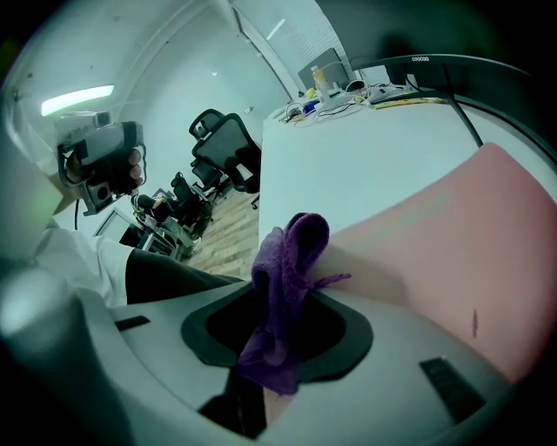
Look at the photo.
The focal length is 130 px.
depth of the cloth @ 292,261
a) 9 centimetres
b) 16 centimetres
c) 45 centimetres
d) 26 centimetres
a
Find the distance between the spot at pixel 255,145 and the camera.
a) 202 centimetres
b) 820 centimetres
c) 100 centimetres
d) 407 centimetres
c
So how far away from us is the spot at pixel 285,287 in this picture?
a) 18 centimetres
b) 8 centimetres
b
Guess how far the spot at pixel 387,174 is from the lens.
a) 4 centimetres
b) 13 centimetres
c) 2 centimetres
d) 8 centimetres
b
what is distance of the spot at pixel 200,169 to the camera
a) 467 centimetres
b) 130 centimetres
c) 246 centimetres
c
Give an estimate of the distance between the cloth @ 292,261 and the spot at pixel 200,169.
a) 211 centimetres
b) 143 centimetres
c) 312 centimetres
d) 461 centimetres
c
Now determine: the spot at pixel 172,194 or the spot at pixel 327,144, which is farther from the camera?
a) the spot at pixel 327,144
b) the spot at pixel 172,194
b
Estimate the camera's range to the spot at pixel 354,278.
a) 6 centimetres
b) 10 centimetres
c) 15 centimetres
b
